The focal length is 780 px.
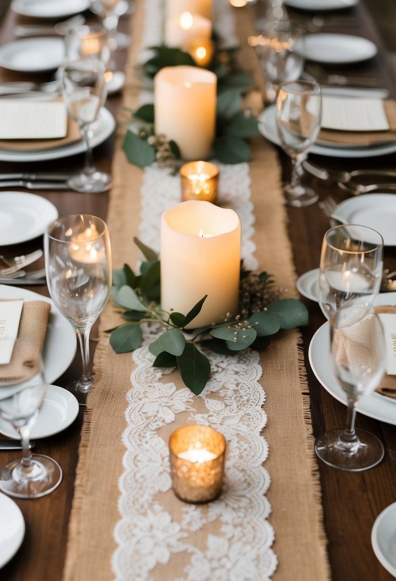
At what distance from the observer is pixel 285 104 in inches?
56.0

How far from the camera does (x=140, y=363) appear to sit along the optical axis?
1091mm

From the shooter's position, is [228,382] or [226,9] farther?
[226,9]

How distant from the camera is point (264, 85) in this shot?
1.95 metres

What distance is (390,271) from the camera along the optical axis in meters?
1.30

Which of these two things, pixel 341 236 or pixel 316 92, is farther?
pixel 316 92

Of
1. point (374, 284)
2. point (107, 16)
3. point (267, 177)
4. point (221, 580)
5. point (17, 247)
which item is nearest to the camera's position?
point (221, 580)

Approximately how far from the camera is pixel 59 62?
2014mm

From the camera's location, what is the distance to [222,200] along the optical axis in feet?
5.02

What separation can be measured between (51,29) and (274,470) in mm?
1717

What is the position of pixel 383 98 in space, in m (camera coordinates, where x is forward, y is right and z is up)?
(1.85, 0.44, 0.45)

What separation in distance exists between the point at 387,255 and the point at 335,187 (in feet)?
0.84

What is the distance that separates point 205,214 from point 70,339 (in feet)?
0.87

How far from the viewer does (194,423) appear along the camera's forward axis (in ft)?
3.24

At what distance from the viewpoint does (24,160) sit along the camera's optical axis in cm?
157

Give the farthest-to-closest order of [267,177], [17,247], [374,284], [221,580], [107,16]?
[107,16]
[267,177]
[17,247]
[374,284]
[221,580]

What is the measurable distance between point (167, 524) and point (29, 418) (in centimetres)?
19

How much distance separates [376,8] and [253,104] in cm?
356

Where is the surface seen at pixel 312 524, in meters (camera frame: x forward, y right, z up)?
(0.86, 0.13, -0.26)

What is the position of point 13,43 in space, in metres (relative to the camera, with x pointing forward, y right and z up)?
(2.11, -0.50, 0.66)

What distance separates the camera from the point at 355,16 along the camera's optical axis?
2.38m

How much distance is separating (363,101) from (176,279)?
0.87 metres
